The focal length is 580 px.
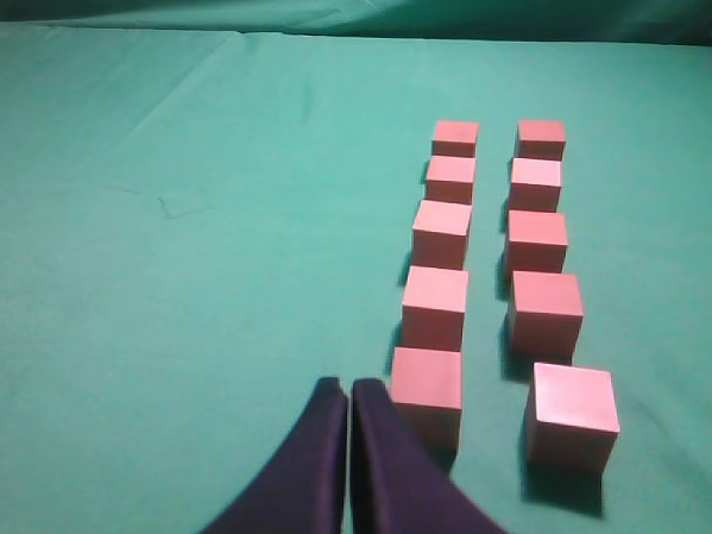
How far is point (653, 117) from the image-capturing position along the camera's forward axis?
1.496 ft

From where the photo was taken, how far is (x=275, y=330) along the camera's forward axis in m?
0.31

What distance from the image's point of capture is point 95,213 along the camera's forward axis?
1.303ft

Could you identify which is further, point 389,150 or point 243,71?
point 243,71

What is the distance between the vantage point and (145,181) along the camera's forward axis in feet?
1.41

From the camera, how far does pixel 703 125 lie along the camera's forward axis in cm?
44.3

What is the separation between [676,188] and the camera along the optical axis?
0.38 meters

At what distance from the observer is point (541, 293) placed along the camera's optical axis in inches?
10.83

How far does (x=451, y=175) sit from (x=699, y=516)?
0.721 ft

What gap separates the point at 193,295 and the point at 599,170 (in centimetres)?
28.2

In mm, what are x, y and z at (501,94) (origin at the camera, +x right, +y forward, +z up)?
(125, 501, 149)

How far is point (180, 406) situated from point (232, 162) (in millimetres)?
222

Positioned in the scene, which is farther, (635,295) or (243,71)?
(243,71)

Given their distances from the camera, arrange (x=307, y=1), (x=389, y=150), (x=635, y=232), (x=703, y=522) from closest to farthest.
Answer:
1. (x=703, y=522)
2. (x=635, y=232)
3. (x=389, y=150)
4. (x=307, y=1)

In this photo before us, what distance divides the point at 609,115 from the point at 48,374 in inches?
16.79

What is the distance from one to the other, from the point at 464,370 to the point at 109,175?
0.31 m

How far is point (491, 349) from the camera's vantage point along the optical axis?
0.29 metres

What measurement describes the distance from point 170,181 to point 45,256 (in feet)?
0.34

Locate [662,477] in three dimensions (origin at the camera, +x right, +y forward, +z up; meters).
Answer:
(0.120, 0.235, -0.082)

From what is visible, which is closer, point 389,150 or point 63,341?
point 63,341

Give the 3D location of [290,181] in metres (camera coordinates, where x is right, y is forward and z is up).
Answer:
(-0.047, 0.417, 0.062)

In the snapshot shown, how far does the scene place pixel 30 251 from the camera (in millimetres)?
366

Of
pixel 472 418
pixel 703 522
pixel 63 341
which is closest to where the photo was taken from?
pixel 703 522
